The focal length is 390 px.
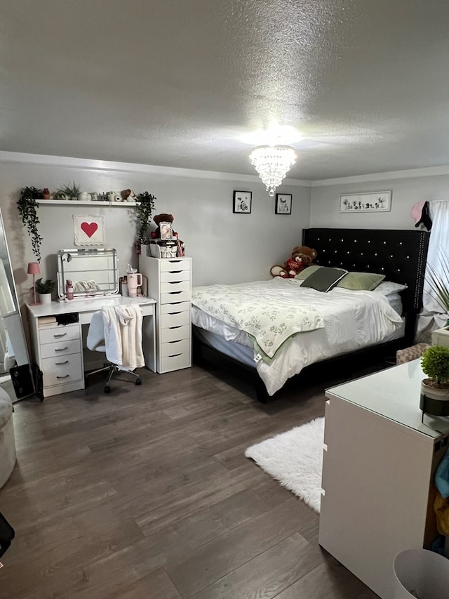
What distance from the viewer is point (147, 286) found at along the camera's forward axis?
4266 mm

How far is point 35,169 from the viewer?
12.2ft

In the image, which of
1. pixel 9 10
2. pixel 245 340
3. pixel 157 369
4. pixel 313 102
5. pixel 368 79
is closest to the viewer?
pixel 9 10

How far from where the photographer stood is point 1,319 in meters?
3.51

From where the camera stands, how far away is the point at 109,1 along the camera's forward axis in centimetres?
113

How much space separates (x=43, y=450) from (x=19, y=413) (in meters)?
0.67

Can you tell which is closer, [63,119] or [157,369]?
[63,119]

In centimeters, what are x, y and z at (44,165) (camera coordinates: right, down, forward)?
(-175, -131, 375)

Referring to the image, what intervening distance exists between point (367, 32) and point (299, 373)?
8.96ft

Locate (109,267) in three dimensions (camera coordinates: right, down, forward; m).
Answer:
(-1.26, -0.36, 4.25)

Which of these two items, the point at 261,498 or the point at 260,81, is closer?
the point at 260,81

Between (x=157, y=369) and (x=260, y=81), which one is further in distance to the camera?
(x=157, y=369)

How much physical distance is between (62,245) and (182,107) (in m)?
2.40

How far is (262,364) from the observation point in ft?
10.8

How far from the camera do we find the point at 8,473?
2445 millimetres

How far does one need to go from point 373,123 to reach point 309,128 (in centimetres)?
40

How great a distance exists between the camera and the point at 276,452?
2699 mm

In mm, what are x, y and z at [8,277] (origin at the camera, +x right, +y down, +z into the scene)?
(-2009, -208, 3578)

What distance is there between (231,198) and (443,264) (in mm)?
2650

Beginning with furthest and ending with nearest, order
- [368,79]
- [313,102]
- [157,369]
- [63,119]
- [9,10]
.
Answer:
[157,369]
[63,119]
[313,102]
[368,79]
[9,10]

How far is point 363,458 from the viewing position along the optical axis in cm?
169

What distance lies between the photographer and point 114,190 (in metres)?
4.20

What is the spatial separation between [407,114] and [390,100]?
315 millimetres
